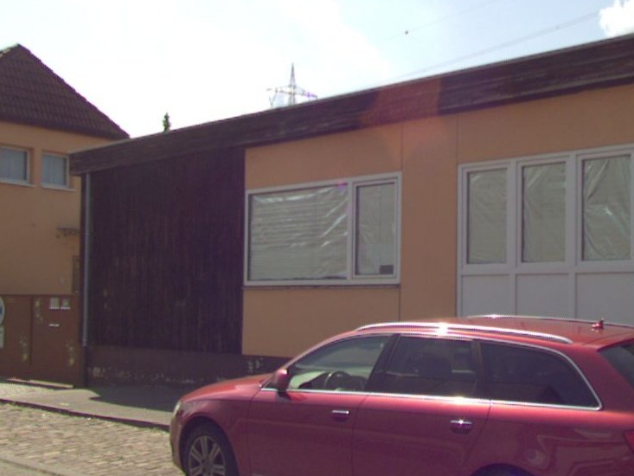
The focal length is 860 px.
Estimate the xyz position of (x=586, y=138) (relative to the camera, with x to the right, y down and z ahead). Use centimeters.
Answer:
(286, -102, 903)

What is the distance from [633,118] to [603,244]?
1282mm

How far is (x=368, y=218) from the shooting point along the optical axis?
11066 millimetres

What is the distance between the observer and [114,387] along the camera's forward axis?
13.0 meters

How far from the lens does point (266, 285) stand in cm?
1227

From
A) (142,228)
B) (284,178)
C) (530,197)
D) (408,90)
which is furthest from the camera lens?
(142,228)

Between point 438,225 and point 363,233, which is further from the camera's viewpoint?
point 363,233

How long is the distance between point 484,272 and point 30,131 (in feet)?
57.8

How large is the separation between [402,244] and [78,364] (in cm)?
767

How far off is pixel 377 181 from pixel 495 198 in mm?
1855

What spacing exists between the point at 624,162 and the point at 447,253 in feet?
7.61

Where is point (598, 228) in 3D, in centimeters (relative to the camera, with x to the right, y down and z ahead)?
(296, -10, 891)

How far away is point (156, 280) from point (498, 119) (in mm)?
6607

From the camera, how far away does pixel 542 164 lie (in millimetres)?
9399

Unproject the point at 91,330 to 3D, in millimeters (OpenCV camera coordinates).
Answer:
(-3917, 1571, 15288)

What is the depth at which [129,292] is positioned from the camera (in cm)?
1455

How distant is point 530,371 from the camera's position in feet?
16.7

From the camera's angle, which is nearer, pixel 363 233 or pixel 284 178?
pixel 363 233

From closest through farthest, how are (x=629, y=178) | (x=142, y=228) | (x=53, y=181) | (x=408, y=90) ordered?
(x=629, y=178)
(x=408, y=90)
(x=142, y=228)
(x=53, y=181)

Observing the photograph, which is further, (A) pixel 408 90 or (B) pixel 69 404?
(B) pixel 69 404

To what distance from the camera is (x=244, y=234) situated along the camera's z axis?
12.7 m

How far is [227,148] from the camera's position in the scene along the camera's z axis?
1306cm

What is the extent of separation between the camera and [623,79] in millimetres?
8741
